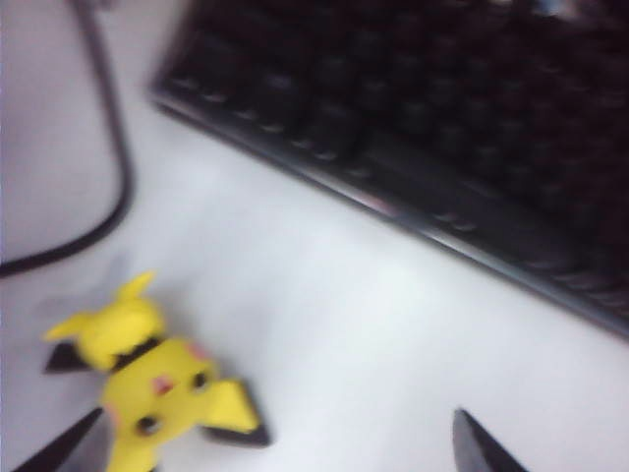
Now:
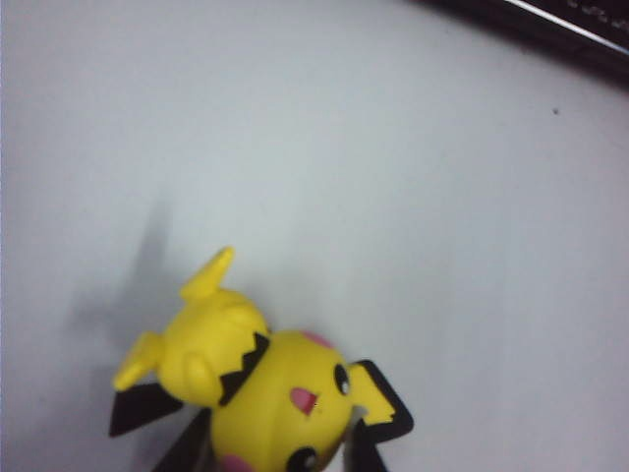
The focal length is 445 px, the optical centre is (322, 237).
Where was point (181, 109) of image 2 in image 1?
[441, 399]
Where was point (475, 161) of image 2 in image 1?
[606, 445]
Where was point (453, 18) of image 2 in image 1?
[605, 329]
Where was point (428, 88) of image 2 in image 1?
[583, 386]
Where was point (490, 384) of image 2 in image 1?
out of view
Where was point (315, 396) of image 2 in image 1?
moved
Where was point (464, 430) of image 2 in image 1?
out of view
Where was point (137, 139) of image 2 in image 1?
[417, 420]
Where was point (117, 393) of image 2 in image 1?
on the gripper
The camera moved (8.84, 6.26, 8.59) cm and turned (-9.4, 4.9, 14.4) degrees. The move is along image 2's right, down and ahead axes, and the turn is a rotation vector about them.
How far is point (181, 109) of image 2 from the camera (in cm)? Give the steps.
Same point in image 1: (441, 399)
Lens distortion: small
With the camera's turn undone = (441, 399) rotated by (9.4, -4.9, -14.4) degrees = (423, 291)
Shift in x = 423 − 181 = 242 px
Pixels from centre = 423 − 322 = 101 px
Depth = (focal length × move right − pixels from centre × move ahead) / shift = (445 × 8.84 − 101 × 8.59) / 242 = (3933.8 − 867.59) / 242 = 3066.21 / 242 = 12.7 cm
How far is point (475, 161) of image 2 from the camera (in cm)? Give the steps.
Same point in image 1: (606, 445)
Lens distortion: small
With the camera's turn undone = (606, 445) rotated by (9.4, -4.9, -14.4) degrees = (573, 291)
Shift in y = 291 − 161 = 130 px
Pixels from centre = 291 − 237 = 54 px
Depth = (focal length × move down − pixels from centre × move ahead) / shift = (445 × 6.26 − 54 × 8.59) / 130 = (2785.7 − 463.86) / 130 = 2321.84 / 130 = 17.9 cm
